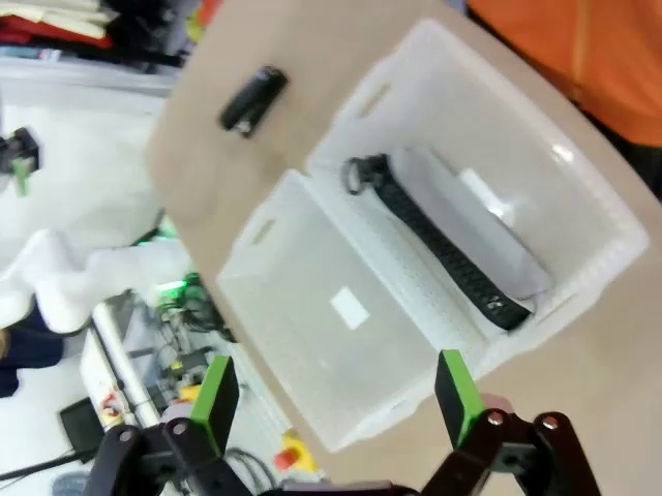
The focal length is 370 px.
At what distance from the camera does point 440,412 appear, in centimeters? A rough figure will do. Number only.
42
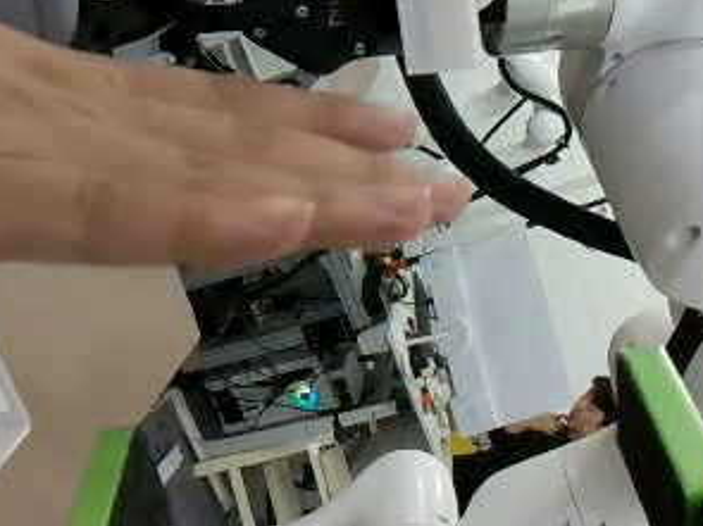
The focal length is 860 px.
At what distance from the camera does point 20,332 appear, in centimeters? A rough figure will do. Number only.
70
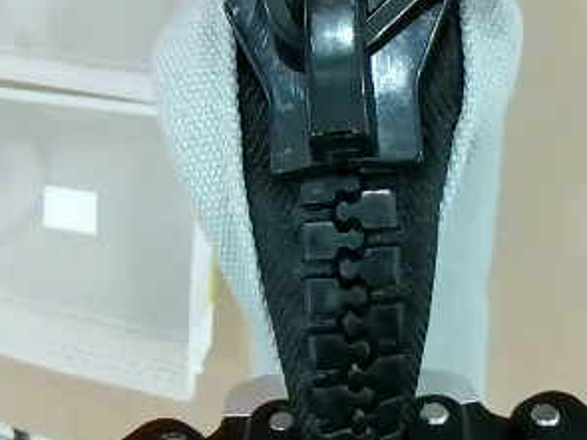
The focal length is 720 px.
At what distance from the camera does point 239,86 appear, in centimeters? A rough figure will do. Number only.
10
